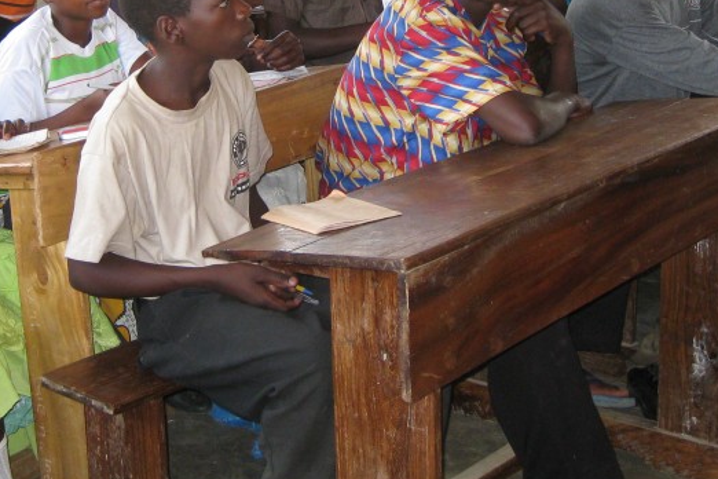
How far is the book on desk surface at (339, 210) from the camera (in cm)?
252.0
